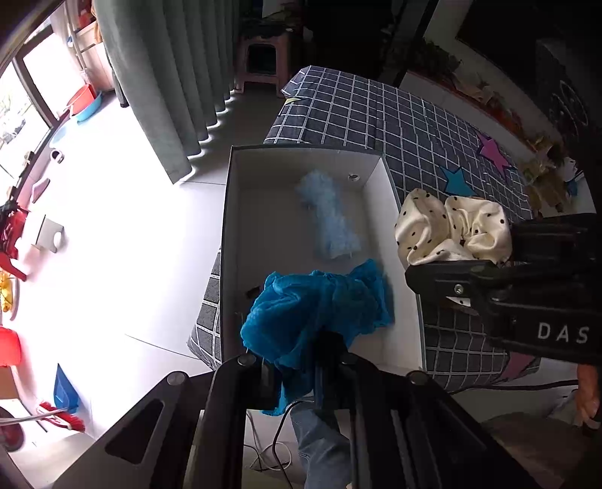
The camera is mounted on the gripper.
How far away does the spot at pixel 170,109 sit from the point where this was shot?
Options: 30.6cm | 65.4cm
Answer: 65.4cm
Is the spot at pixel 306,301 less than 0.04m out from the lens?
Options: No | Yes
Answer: No
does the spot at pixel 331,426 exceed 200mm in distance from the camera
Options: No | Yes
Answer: Yes
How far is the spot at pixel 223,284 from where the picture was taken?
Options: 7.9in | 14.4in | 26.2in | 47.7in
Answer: 7.9in
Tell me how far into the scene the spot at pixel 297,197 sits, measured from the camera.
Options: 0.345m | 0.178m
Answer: 0.345m
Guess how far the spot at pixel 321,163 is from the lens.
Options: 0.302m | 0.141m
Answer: 0.302m
